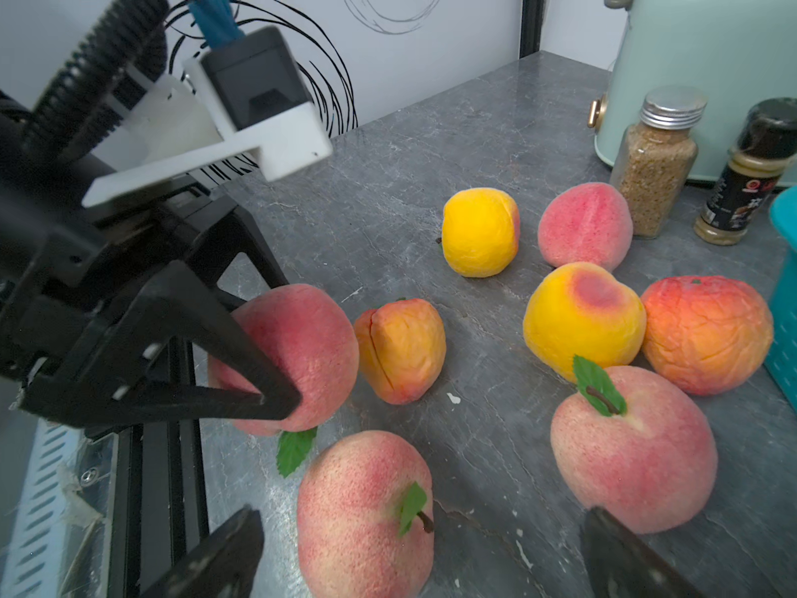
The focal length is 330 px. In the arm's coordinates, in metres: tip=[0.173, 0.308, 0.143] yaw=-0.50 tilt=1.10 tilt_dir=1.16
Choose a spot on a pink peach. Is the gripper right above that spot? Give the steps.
Pink peach: at (368, 512)
Where the gripper would land: (459, 527)
Error right in the image ≈ -0.037 m
Error up in the image ≈ 0.000 m
Image right, in the arm's axes = (cos(yaw), sin(yaw)) = (cos(-0.50), sin(-0.50)) = (0.878, -0.479)
Image up, in the arm's axes = (-sin(yaw), cos(yaw)) = (0.479, 0.878)
Move = error right × image right + error up × image up = -0.037 × (0.878, -0.479) + 0.000 × (0.479, 0.878) = (-0.032, 0.018) m
Target = tip + move = (0.173, 0.308) + (-0.032, 0.018) = (0.141, 0.326) m
Distance to move = √((-0.032)² + 0.018²) = 0.037 m
Lined up (within 0.02 m)? 0.037 ≥ 0.02, so no
